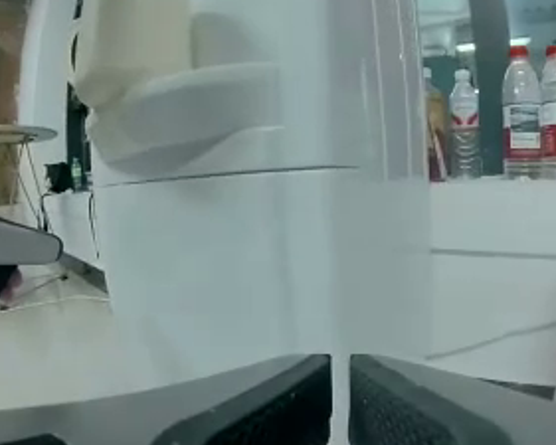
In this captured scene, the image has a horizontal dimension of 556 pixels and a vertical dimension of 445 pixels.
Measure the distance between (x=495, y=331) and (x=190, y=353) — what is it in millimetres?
370

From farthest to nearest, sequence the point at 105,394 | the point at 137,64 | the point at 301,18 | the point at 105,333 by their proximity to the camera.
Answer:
the point at 105,333 → the point at 105,394 → the point at 137,64 → the point at 301,18

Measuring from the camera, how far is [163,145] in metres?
0.20

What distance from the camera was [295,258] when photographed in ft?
0.52

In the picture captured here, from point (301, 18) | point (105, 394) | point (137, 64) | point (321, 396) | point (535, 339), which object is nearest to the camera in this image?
point (321, 396)

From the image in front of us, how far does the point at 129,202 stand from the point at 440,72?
2.172 feet

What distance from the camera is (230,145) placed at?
17.0cm

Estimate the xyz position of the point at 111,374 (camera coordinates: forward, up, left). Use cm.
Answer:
(60.6, -33.0, 37.4)

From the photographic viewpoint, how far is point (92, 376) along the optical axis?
1.953 ft

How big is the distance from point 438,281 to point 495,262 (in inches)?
3.26

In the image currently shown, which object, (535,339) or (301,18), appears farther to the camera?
(535,339)

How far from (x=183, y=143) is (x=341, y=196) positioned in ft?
0.35

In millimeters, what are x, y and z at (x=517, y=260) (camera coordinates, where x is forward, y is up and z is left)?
(299, -51, -295)

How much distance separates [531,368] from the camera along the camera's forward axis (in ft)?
0.95

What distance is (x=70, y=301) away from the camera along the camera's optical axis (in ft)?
3.40

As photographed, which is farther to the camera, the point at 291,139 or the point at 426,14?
the point at 426,14

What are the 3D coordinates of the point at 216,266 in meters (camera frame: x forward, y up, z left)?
(0.194, -0.028, 0.039)

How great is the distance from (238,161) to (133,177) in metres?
0.13

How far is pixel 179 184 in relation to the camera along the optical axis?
20.7 cm

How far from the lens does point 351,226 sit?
0.540ft

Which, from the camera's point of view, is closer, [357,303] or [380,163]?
[357,303]

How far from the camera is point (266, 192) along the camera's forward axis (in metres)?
0.16

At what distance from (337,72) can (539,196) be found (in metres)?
0.32
